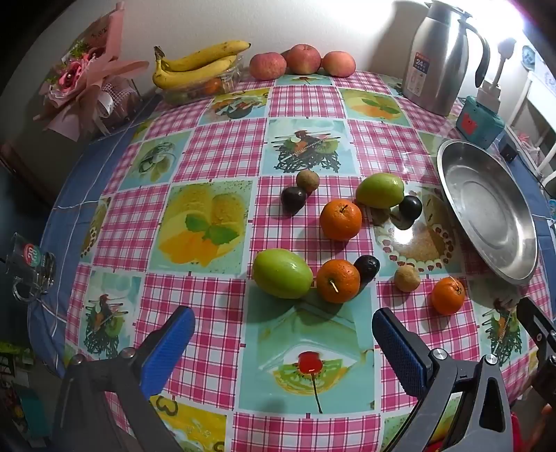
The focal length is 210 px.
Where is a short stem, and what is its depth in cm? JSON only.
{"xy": [334, 287], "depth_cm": 15.8}
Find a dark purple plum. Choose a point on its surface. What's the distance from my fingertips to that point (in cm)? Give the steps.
Where the fingertips would meet: at (281, 300), depth ~ 13.1 cm
Dark purple plum: at (367, 268), depth ~ 17.0 cm
Ahead = object depth - fingertip depth = 17.0 - 13.1 = 3.9 cm
Right of the fingertips ~ 7.3 cm
Down from the fingertips ~ -1.4 cm
Total distance = sqrt(ahead**2 + right**2 + down**2) = sqrt(3.9**2 + 7.3**2 + (-1.4)**2) = 8.4 cm
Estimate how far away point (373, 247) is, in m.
0.198
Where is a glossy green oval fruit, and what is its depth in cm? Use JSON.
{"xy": [282, 273], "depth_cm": 16.0}
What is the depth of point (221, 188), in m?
0.240
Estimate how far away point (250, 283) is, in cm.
19.3
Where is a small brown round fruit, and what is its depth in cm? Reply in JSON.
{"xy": [406, 278], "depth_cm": 16.2}
